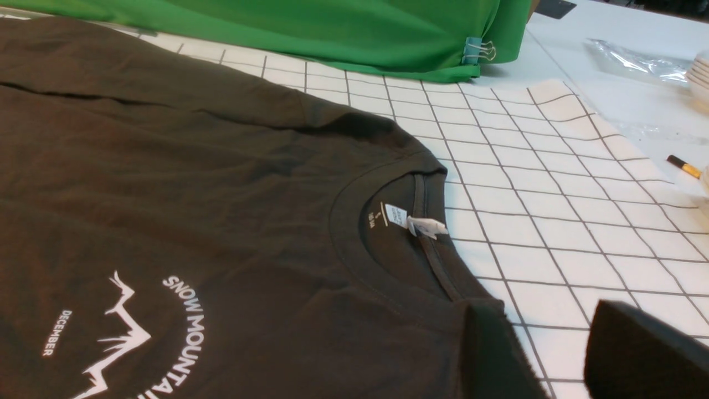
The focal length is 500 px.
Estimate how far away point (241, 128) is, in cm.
46.8
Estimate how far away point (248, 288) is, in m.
0.320
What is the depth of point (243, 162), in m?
0.425
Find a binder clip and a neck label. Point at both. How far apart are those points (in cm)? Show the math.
Binder clip: at (478, 51), depth ≈ 66.7 cm
Neck label: at (424, 224), depth ≈ 38.4 cm
Offset in the image plane ≈ 24.3 cm
Depth offset = 66.7 - 38.4 = 28.3 cm
Total distance = sqrt(offset in the image plane^2 + depth offset^2) = sqrt(24.3^2 + 28.3^2) = 37.3 cm
